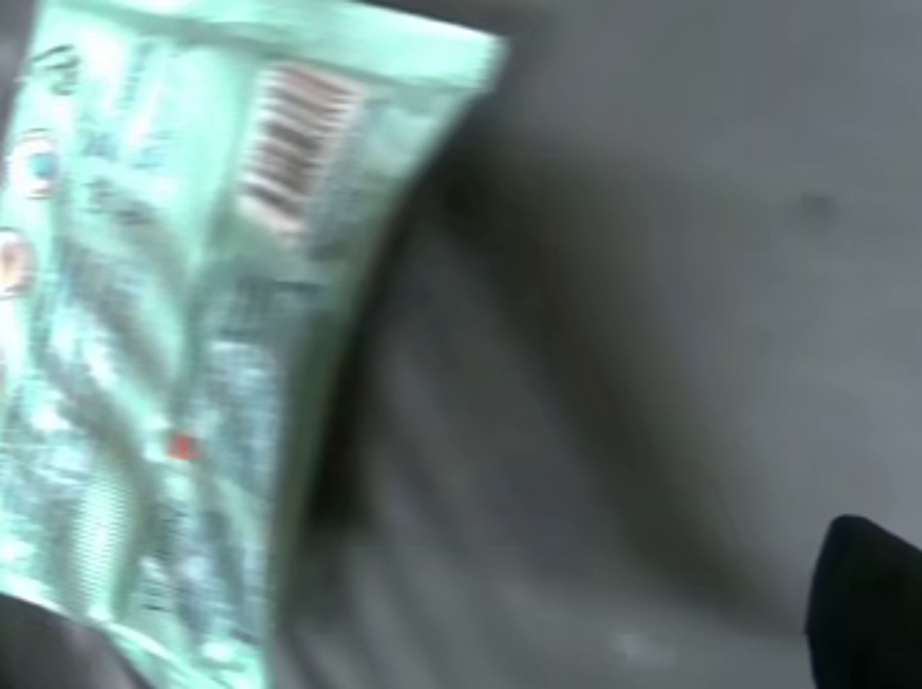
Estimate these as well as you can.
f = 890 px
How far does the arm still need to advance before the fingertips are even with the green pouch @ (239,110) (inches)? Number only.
3.0
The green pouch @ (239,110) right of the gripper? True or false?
false
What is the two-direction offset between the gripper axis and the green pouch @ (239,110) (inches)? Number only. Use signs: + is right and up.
(-0.8, 1.1)
